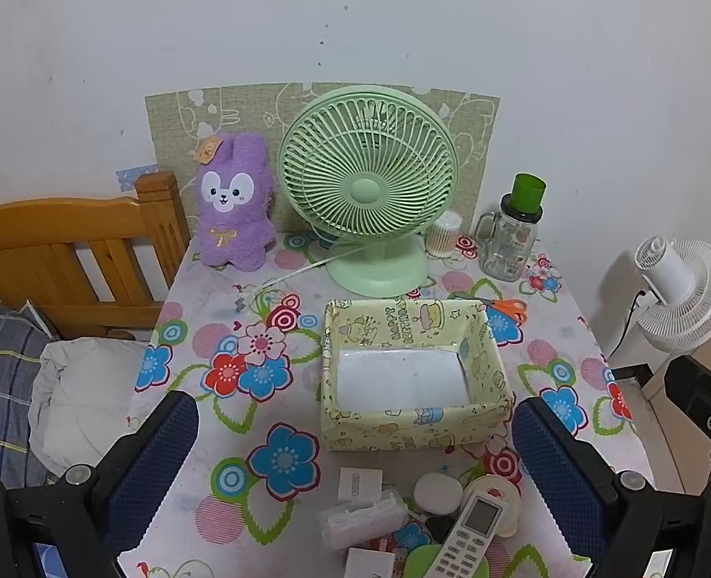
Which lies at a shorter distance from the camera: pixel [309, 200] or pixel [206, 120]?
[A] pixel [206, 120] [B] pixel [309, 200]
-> [B]
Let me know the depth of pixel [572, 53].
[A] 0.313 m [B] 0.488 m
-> [B]
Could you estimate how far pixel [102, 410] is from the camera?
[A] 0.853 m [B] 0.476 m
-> [B]
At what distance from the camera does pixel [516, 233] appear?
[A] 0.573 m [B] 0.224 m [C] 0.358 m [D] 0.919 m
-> [A]
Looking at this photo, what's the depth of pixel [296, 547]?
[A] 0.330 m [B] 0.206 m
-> [A]
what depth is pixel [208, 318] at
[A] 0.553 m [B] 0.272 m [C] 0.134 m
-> [A]
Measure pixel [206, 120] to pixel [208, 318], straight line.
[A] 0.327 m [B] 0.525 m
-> [A]
